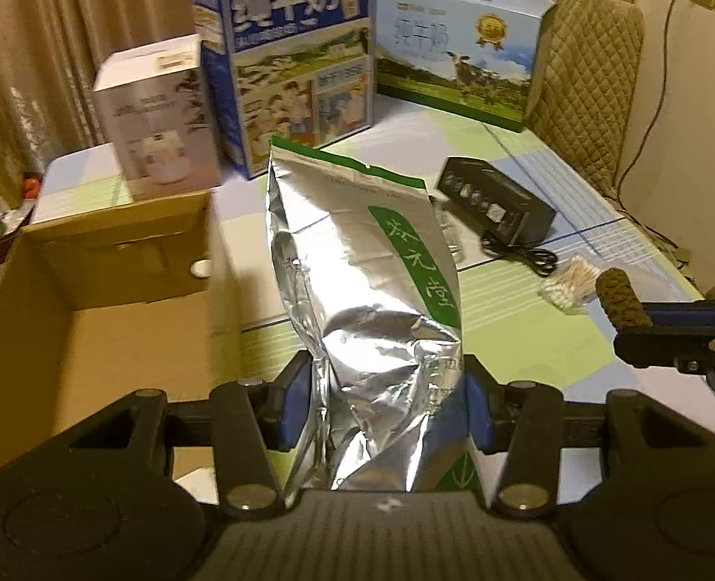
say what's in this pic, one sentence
A gripper holds a shiny silver and green packet over a table with an open cardboard box on the left and several packaged boxes behind.
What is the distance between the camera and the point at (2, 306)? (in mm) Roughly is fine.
Looks like 329 millimeters.
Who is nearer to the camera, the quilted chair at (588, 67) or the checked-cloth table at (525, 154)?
The checked-cloth table is closer.
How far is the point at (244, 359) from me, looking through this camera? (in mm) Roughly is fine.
Estimated at 443 millimeters.
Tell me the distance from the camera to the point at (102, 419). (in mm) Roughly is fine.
About 82 millimeters.
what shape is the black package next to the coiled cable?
Long rectangular box
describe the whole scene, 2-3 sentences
A black gripper with blue pads is holding a silver foil bag with a green label above a table with a checked, pastel-coloured cover. An open brown box sits on the left, and printed boxes, two of them with milk packaging, stand at the back. On the right are a black box, a coiled black cable and a clear bag of small pale sticks, with a tan quilted chair back behind.
